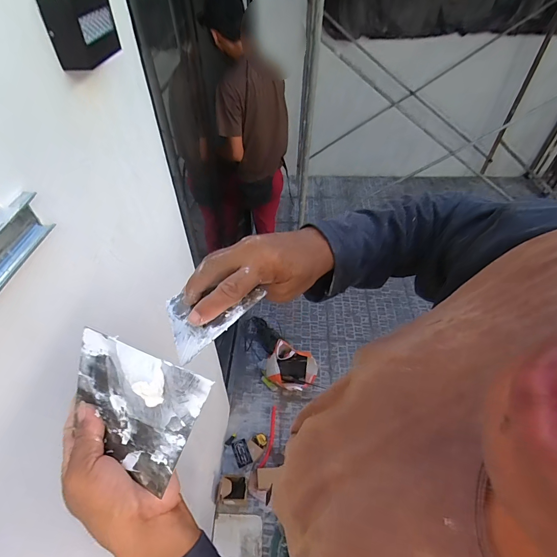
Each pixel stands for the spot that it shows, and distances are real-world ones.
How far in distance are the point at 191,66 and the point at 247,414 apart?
1.895 m

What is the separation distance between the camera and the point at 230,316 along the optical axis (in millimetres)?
278

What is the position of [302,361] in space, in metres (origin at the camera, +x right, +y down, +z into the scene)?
(0.162, 0.592, 2.280)

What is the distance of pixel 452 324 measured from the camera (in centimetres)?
27.4

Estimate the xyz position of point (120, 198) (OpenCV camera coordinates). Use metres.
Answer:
(-0.318, -0.156, 0.652)

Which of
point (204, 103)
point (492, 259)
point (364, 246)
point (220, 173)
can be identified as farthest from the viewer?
point (220, 173)

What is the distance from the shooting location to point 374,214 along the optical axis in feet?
1.297

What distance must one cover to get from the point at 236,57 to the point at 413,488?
6.780 feet

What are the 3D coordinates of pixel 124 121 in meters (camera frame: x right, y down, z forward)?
(-0.304, -0.304, 0.655)

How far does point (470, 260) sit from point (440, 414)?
0.168 metres

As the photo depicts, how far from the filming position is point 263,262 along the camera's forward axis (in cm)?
28.9

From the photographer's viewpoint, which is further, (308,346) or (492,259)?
(308,346)

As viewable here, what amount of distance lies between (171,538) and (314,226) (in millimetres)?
307

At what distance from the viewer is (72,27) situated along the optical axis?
1.439 ft

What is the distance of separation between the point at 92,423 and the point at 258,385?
213.3cm

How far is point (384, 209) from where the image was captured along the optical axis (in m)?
0.400

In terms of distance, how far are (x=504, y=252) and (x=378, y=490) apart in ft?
0.705

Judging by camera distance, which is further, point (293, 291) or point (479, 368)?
point (293, 291)

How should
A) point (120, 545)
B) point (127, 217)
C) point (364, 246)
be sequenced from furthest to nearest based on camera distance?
point (127, 217)
point (364, 246)
point (120, 545)

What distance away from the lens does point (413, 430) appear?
0.237 meters

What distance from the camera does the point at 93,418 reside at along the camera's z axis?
251 millimetres

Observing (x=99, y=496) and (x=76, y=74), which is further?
(x=76, y=74)

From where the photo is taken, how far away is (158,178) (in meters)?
0.834
